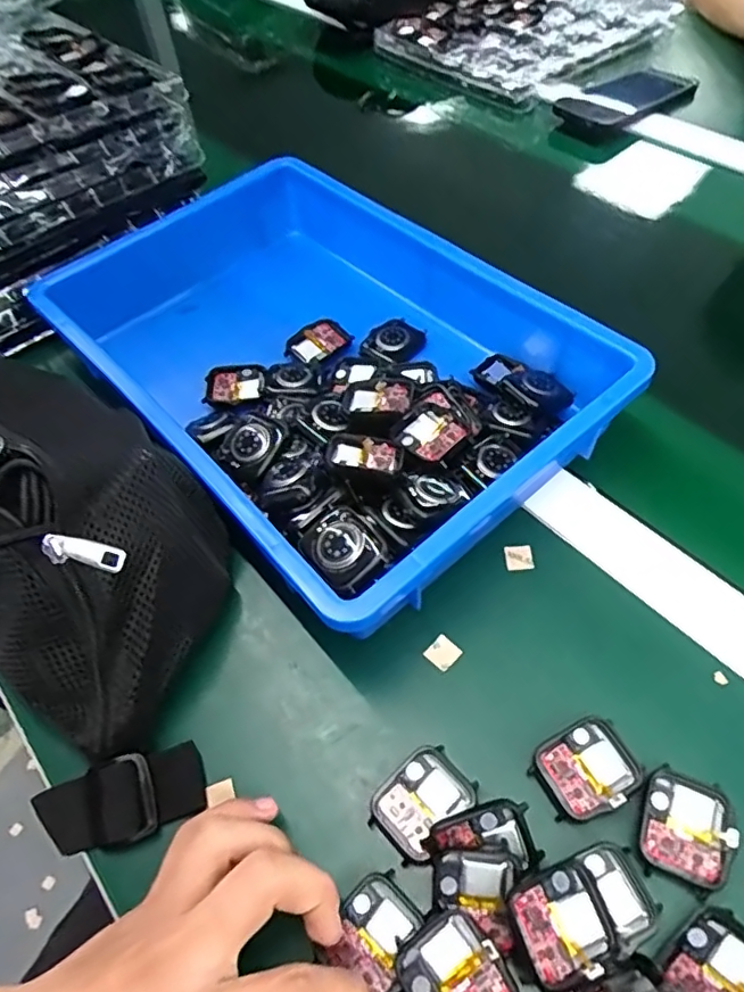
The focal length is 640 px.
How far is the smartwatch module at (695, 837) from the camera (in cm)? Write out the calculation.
Opposite edges: (642, 807), (738, 849)
Real size ~ 4.7 cm
Size in pixels = sqrt((738 - 642)**2 + (849 - 807)**2) = 105 px
Distance = focal length * real size / size in pixels = 640 * 4.7 / 105 = 28.6 cm
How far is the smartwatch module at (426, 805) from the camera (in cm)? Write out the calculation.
Opposite edges: (458, 770), (390, 842)
Real size ~ 4.7 cm
Size in pixels = sqrt((458 - 390)**2 + (842 - 770)**2) = 99 px
Distance = focal length * real size / size in pixels = 640 * 4.7 / 99 = 30.4 cm
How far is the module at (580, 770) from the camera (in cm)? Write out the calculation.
Opposite edges: (560, 733), (615, 810)
Real size ~ 4.5 cm
Size in pixels = sqrt((615 - 560)**2 + (810 - 733)**2) = 95 px
Distance = focal length * real size / size in pixels = 640 * 4.5 / 95 = 30.3 cm
